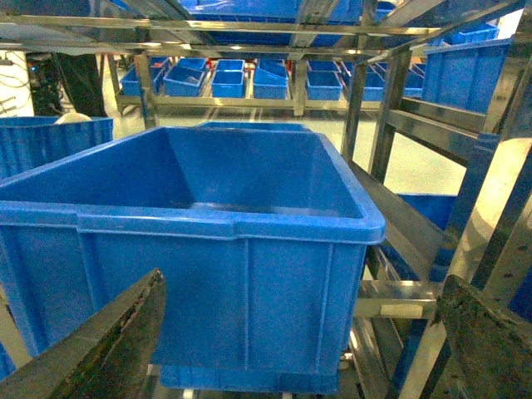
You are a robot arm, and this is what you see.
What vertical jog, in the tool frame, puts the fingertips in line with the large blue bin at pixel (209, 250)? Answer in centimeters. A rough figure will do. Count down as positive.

9

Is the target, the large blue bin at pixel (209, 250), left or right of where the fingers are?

left

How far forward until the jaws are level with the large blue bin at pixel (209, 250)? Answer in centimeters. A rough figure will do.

14

